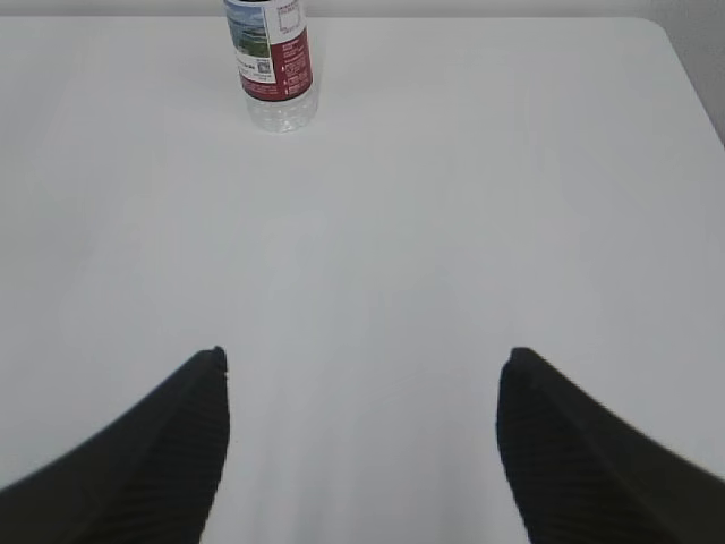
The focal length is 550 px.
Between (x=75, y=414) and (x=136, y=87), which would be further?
(x=136, y=87)

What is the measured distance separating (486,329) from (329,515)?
0.491 ft

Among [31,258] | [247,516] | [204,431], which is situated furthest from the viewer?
[31,258]

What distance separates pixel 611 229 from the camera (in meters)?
0.418

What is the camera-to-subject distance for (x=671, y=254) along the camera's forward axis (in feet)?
1.315

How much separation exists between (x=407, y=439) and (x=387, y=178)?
21.6 centimetres

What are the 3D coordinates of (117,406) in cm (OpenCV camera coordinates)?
(-15.1, 9.4, 34.2)

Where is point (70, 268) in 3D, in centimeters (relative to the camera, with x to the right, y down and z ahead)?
(-21.5, 1.1, 40.9)

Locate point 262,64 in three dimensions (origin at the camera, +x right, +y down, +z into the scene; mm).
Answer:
(-78, -143, 424)

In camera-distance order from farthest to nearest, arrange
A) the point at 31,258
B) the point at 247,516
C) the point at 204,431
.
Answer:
the point at 31,258, the point at 247,516, the point at 204,431

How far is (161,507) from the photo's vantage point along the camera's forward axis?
0.265ft

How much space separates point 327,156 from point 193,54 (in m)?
0.200

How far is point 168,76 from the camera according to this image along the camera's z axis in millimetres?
538

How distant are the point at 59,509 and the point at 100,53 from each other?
1.942 ft

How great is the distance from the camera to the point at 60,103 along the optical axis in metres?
0.518

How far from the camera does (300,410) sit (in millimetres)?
337

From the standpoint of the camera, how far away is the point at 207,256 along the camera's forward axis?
1.354 ft

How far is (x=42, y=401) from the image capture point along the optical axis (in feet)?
1.139

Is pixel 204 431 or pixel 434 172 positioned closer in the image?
pixel 204 431

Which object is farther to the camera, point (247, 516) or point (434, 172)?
point (434, 172)

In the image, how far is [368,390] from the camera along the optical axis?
13.54 inches

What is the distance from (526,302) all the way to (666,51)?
13.39 inches

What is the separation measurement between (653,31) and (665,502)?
2.033 ft
